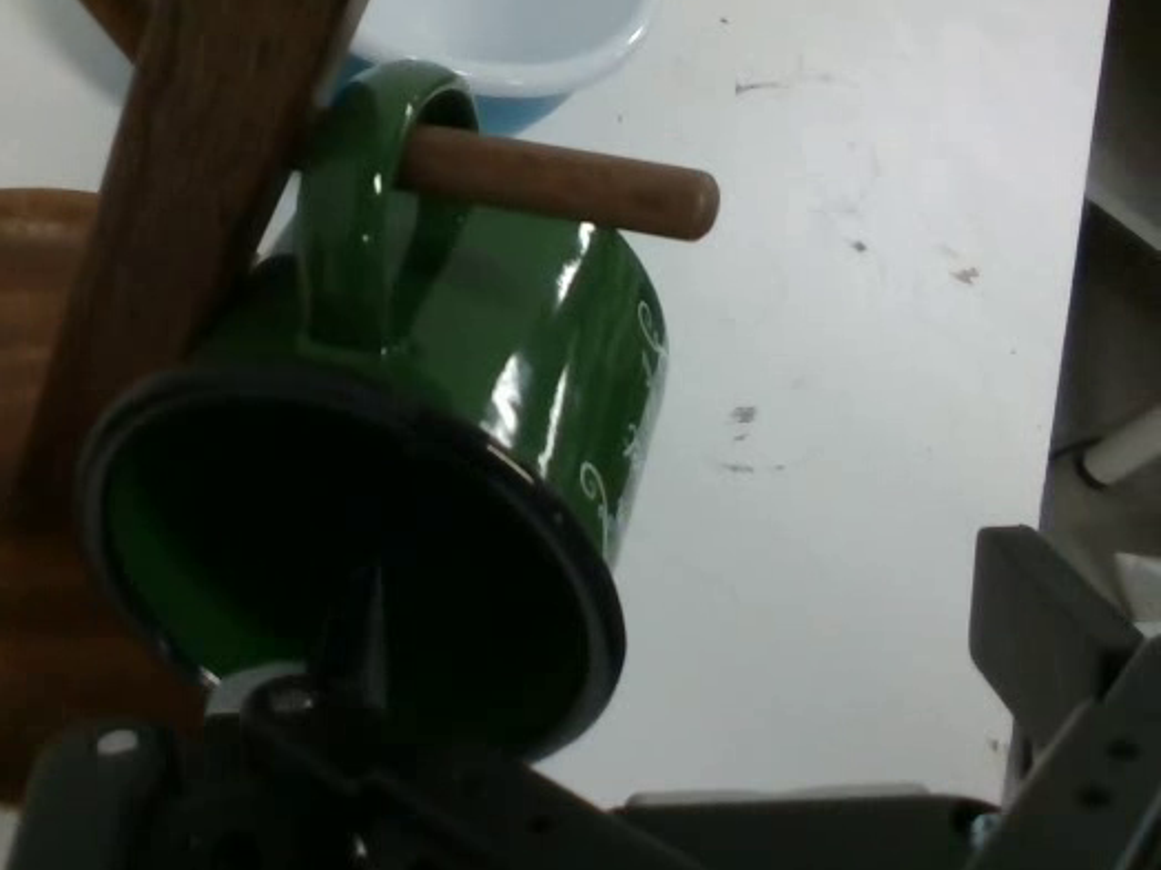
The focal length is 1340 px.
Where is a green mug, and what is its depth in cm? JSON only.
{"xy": [415, 408], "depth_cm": 19.0}
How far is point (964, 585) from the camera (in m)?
0.415
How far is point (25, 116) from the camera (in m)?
0.343
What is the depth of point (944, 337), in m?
0.471
